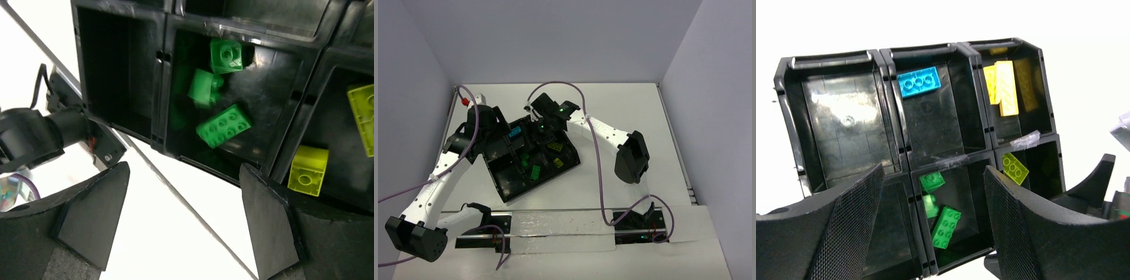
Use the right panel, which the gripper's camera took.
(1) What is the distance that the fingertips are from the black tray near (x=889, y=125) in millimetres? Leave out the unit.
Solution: 151
